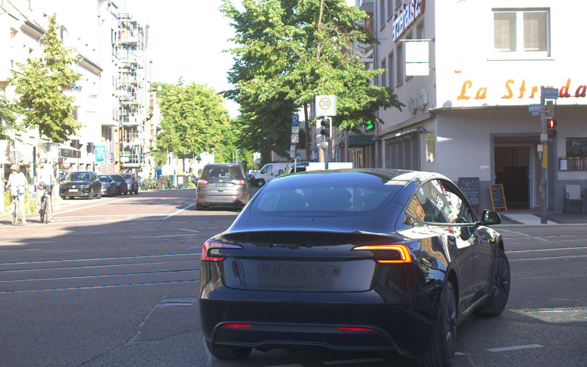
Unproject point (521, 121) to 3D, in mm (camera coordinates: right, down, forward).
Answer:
(7013, -1885, 36740)

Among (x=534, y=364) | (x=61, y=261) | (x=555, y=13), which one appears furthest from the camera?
(x=555, y=13)

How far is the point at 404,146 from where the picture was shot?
166 ft

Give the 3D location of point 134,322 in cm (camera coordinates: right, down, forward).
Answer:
(-148, 129, 1113)

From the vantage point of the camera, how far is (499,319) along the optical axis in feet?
37.1

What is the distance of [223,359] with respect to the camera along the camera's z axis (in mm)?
8713

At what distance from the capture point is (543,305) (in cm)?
1238

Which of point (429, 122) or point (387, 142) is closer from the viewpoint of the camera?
point (429, 122)

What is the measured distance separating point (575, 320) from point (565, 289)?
102 inches

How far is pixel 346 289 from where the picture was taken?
25.7ft

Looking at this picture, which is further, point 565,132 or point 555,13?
point 555,13

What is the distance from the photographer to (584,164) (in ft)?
121

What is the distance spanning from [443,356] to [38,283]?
25.7ft

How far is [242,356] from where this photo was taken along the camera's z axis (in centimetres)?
871

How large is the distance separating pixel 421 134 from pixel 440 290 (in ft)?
117

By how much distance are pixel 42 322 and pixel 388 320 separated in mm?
4314

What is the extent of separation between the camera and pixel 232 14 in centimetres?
4021

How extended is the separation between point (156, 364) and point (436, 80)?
102 ft

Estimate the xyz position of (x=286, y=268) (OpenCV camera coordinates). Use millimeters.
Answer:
(-48, 561, 7919)

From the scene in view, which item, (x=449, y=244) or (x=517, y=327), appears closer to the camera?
(x=449, y=244)

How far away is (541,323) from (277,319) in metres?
4.05

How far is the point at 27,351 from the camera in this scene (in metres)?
9.36

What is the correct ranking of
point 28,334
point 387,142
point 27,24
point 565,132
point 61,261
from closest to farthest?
point 28,334 → point 61,261 → point 565,132 → point 387,142 → point 27,24
